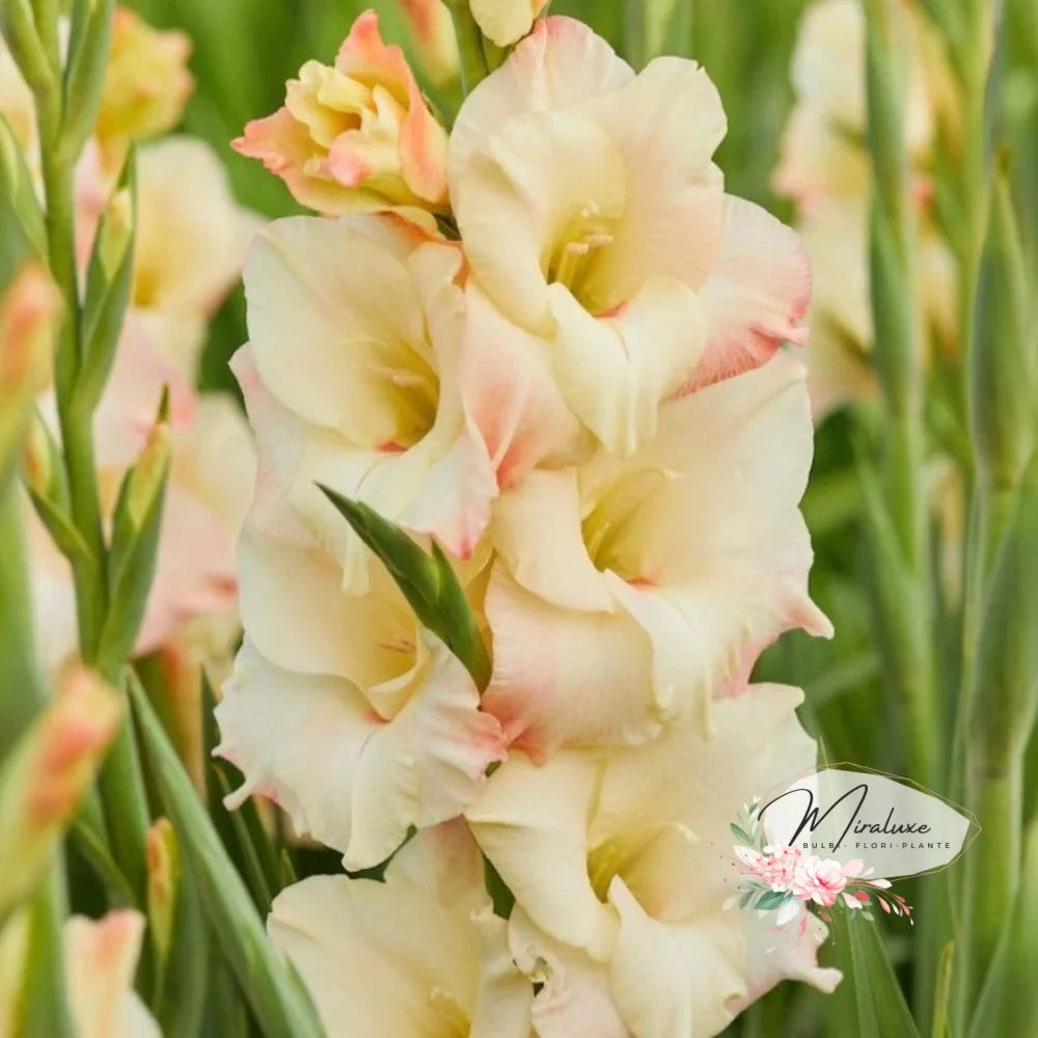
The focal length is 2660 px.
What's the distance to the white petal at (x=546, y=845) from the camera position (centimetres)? 85.1
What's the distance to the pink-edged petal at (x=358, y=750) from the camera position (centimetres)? 85.7
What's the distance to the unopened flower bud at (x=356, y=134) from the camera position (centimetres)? 82.3
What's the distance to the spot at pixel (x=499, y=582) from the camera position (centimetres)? 84.6
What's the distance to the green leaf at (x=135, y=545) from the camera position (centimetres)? 94.6
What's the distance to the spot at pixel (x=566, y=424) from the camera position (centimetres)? 83.7
